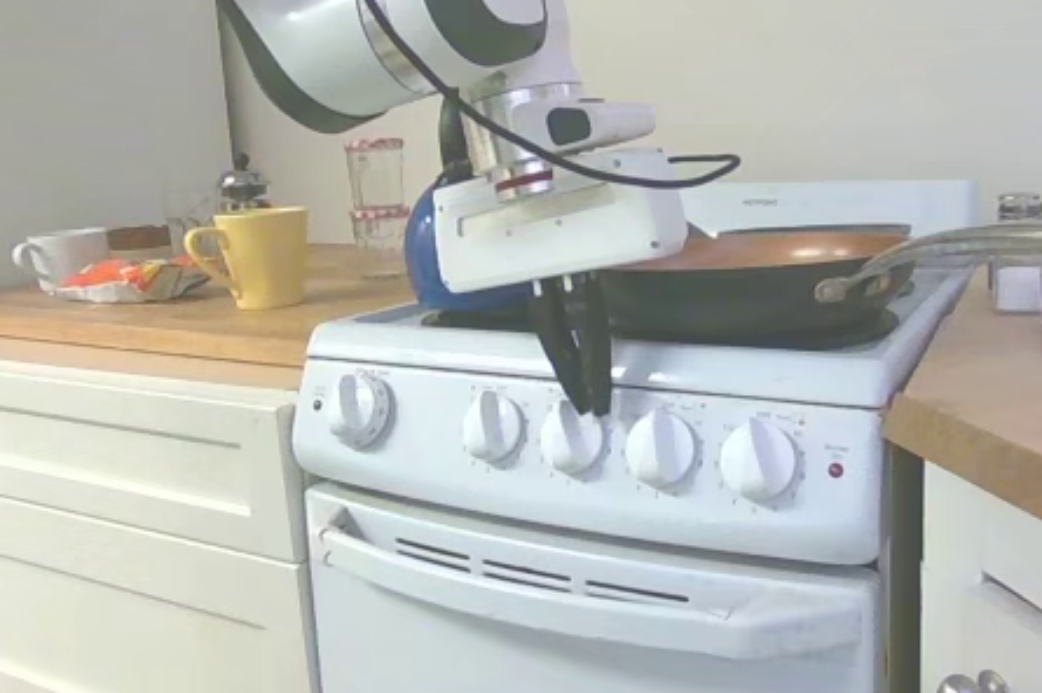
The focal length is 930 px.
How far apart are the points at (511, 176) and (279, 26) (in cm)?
17.1
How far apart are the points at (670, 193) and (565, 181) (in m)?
0.07
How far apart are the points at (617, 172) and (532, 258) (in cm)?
9.6
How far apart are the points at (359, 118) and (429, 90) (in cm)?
6.0
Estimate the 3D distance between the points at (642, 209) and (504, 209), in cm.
11.9
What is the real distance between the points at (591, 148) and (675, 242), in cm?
8.0
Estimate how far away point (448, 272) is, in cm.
68.5
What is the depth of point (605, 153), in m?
0.58
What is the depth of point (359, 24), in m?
0.53
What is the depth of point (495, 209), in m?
0.65
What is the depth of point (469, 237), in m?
0.67
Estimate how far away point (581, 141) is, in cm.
58.0
